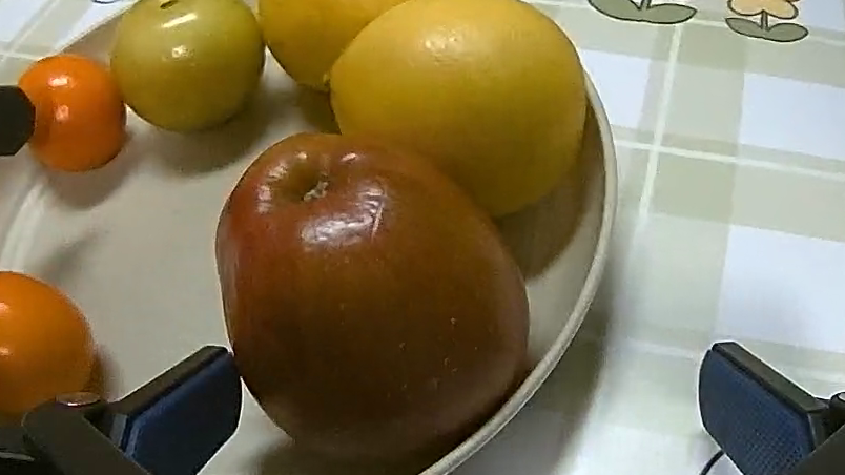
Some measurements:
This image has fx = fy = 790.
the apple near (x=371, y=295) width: 6.0 cm
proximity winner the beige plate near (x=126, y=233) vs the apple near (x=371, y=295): the apple
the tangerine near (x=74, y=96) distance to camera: 21.7 cm
